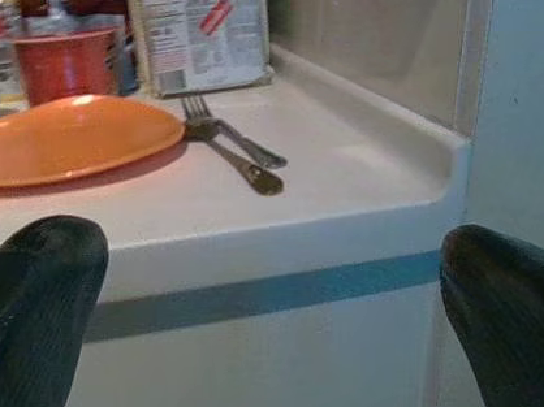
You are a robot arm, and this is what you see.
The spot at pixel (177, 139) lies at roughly 16.1 inches from the camera.
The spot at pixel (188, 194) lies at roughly 13.1 inches from the camera.
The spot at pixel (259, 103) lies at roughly 21.1 inches from the camera.
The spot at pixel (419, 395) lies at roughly 15.6 inches from the camera.
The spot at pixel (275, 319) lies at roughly 13.2 inches from the camera.
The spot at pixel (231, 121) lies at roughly 18.8 inches from the camera.
